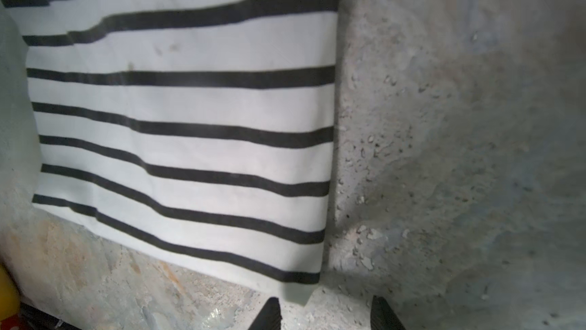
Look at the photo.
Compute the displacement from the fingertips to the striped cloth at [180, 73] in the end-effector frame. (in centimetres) 4.9 centimetres left, 8.2 centimetres up and 2.6 centimetres forward.
